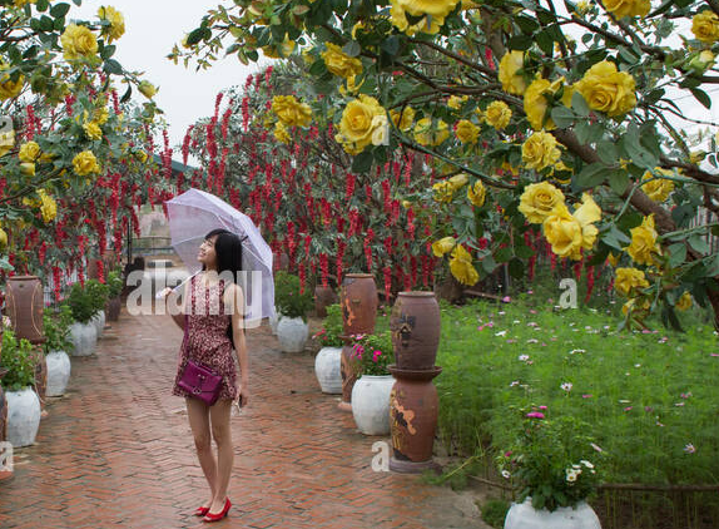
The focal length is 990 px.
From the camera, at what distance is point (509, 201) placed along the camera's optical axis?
10.7ft

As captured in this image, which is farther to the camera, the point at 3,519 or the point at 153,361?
the point at 153,361

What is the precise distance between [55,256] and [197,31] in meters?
10.6

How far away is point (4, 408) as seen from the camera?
6.88 metres

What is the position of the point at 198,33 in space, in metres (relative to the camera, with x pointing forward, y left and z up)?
(3.59, 0.58, 0.83)

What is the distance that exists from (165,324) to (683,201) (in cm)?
1568

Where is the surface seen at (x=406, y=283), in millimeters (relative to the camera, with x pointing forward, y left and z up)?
(11016, -479, -225)

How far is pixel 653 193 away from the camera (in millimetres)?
3087

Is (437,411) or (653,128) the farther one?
(437,411)

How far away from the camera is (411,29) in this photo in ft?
9.19

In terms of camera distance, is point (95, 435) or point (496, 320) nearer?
point (95, 435)

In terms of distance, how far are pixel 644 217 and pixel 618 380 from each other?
4.71 m

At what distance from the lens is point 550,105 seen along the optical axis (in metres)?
2.61

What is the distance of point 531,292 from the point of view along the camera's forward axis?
1223 centimetres

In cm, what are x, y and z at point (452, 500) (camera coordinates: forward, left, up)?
(689, -63, -163)

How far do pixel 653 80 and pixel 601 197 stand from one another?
0.38 metres

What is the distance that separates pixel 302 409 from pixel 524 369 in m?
2.91

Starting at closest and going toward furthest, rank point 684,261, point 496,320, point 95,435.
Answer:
point 684,261 → point 95,435 → point 496,320

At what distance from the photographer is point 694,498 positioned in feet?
19.9

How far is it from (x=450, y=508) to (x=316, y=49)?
13.7ft

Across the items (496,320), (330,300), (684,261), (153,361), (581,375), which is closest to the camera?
(684,261)

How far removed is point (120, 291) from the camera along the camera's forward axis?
18.2 metres

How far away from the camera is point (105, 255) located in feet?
59.2
